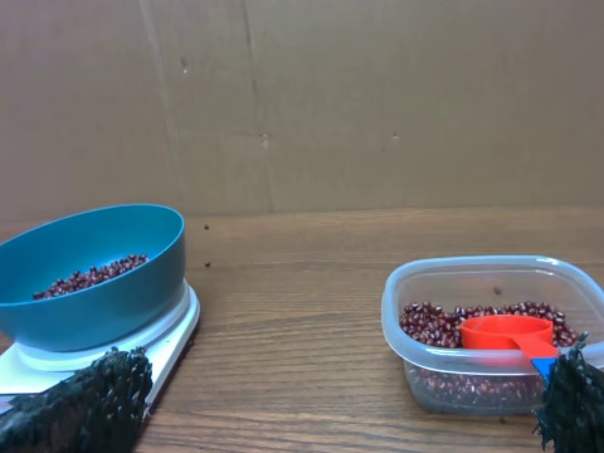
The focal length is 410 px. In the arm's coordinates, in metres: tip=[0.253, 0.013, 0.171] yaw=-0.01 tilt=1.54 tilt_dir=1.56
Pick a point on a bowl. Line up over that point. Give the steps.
Bowl: pixel (73, 321)
Spot straight below the gripper: below the image
Error right in the image ~ -0.209 m
Error up in the image ~ 0.161 m
Image right, in the arm's axes = (cos(yaw), sin(yaw)) = (cos(-0.01), sin(-0.01)) = (1.000, -0.010)
Image up, in the arm's axes = (-sin(yaw), cos(yaw)) = (0.010, 1.000)
Move = error right * image right + error up * image up = -0.209 * (1.000, -0.010) + 0.161 * (0.010, 1.000) = (-0.207, 0.163) m
New position = tip + move = (0.253, 0.013) + (-0.207, 0.163) = (0.046, 0.176) m
Distance to move = sqrt((-0.207)**2 + 0.163**2) = 0.263 m
Lined up to begin with (within 0.02 m)? 0.263 >= 0.02, so no
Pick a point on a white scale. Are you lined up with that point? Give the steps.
White scale: pixel (29, 369)
Spot straight below the gripper: below the image
Error right in the image ~ -0.273 m
Error up in the image ~ 0.171 m
Image right, in the arm's axes = (cos(yaw), sin(yaw)) = (cos(-0.01), sin(-0.01)) = (1.000, -0.010)
Image up, in the arm's axes = (-sin(yaw), cos(yaw)) = (0.010, 1.000)
Move = error right * image right + error up * image up = -0.273 * (1.000, -0.010) + 0.171 * (0.010, 1.000) = (-0.271, 0.174) m
New position = tip + move = (0.253, 0.013) + (-0.271, 0.174) = (-0.018, 0.187) m
Distance to move = sqrt((-0.271)**2 + 0.174**2) = 0.322 m
Lined up (within 0.02 m)? 0.322 >= 0.02, so no
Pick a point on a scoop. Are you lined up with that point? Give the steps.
Scoop: pixel (524, 339)
Spot straight below the gripper: below the image
Error right in the image ~ 0.102 m
Error up in the image ~ 0.129 m
Image right, in the arm's axes = (cos(yaw), sin(yaw)) = (cos(-0.01), sin(-0.01)) = (1.000, -0.010)
Image up, in the arm's axes = (-sin(yaw), cos(yaw)) = (0.010, 1.000)
Move = error right * image right + error up * image up = 0.102 * (1.000, -0.010) + 0.129 * (0.010, 1.000) = (0.103, 0.128) m
New position = tip + move = (0.253, 0.013) + (0.103, 0.128) = (0.356, 0.141) m
Distance to move = sqrt(0.103**2 + 0.128**2) = 0.164 m
Lined up (within 0.02 m)? 0.164 >= 0.02, so no
